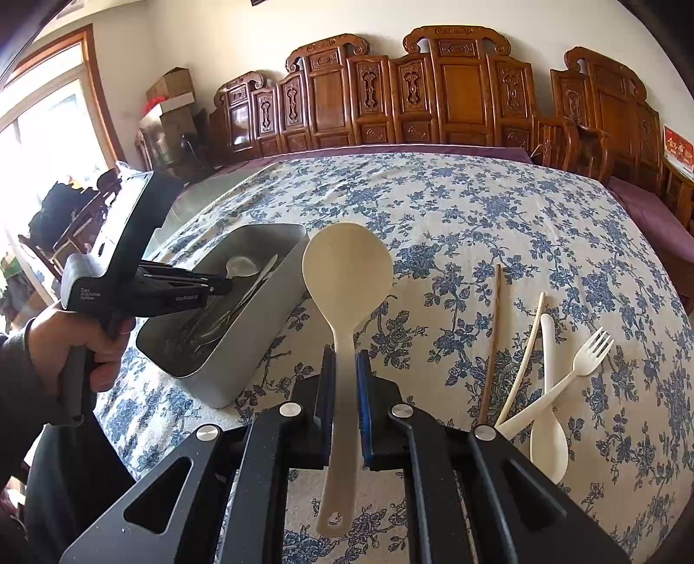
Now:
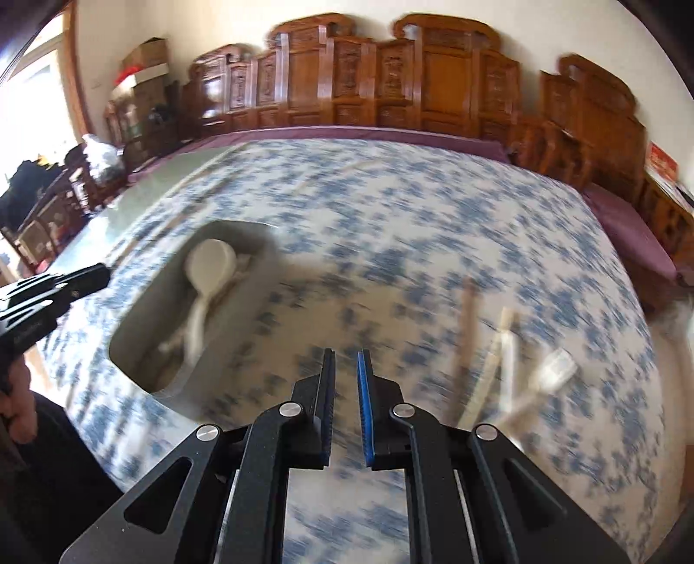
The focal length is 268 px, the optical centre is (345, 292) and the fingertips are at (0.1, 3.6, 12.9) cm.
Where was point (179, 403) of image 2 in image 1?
[205, 394]
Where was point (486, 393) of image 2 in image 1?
[522, 376]
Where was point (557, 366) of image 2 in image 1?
[595, 347]
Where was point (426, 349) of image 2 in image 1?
[459, 334]
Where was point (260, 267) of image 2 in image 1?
[290, 265]
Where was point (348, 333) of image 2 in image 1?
[382, 323]
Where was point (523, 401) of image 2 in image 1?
[562, 383]
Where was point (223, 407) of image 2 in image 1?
[252, 397]
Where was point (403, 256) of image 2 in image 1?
[432, 250]
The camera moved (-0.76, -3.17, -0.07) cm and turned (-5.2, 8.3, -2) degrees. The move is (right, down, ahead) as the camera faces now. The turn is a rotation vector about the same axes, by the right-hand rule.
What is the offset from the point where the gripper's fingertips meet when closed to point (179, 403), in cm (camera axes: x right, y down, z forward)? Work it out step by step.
Match in image 1: (205, 394)
Lens distortion: too large to triangulate
Depth ≈ 16.5 cm
Right of the camera ≈ -12.9 cm
Down from the camera ≈ 8.5 cm
Offset = (right, down, depth) − fingertips = (-12.9, 8.5, 16.5) − (0.1, 3.6, 12.9) = (-13.0, 4.9, 3.6) cm
Between the fingers? no
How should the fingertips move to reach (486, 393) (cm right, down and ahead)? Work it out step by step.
Match in image 1: (522, 376)
Lens distortion: large, but it mostly cancels out here
With the camera's turn undone = (522, 376) rotated by (5.2, -8.3, 2) degrees = (465, 349)
Disparity in y = 349 − 393 = -44 px
Pixels from centre = 349 − 292 = 57 px
Depth = (focal length × move down − pixels from centre × move ahead) ÷ disparity = (268 × (-3.17) − 57 × (-0.07)) ÷ (-44) = (-849.56 − (-3.99)) ÷ (-44) = -845.57 ÷ (-44) = 19.2 cm
Right of the camera ≈ 11.9 cm
Down from the camera ≈ 8.5 cm
Offset = (right, down, depth) − fingertips = (11.9, 8.5, 19.2) − (0.1, 3.6, 12.9) = (11.8, 4.9, 6.3) cm
Between the fingers? no
